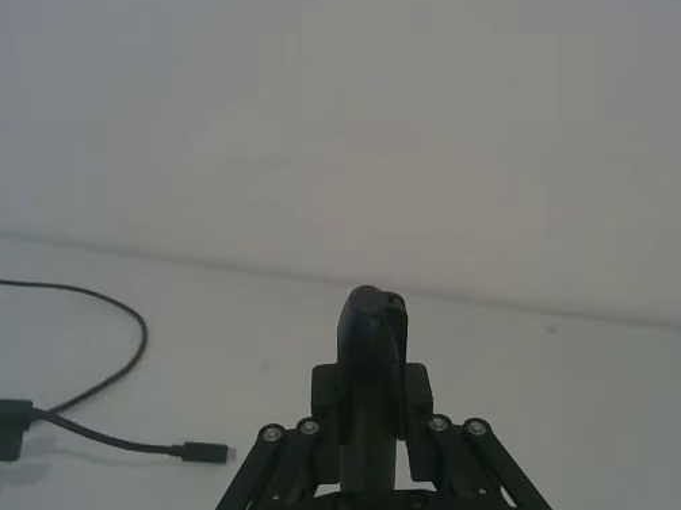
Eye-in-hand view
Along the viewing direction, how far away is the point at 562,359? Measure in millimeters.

457 millimeters

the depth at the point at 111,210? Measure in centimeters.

61.4 centimeters

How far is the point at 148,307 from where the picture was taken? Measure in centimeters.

49.9 centimeters

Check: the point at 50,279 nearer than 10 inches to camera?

No

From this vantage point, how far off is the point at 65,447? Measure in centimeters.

35.4 centimeters

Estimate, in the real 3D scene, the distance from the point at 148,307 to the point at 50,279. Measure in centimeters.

12.7 centimeters

